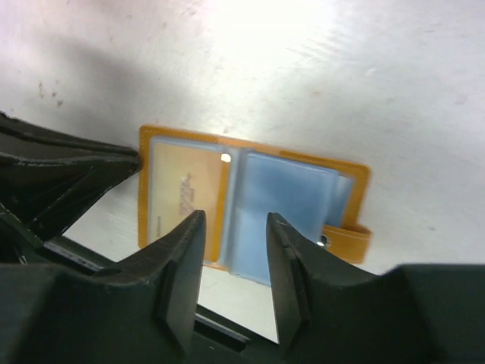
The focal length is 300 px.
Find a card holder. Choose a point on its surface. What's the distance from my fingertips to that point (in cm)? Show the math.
Where the fingertips would meet: pixel (235, 218), depth ≈ 14.9 cm
Card holder: pixel (236, 180), depth ≈ 20.8 cm
Forward = object depth − fingertip depth = 20.8 − 14.9 = 5.9 cm
Right of the fingertips ≈ 0.0 cm
Down from the fingertips ≈ -1.9 cm
Straight-line distance = √(forward² + right² + down²) = √(5.9² + 0.0² + (-1.9)²) = 6.2 cm
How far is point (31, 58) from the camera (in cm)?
21.6
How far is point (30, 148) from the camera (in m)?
0.150
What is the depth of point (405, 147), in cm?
18.1
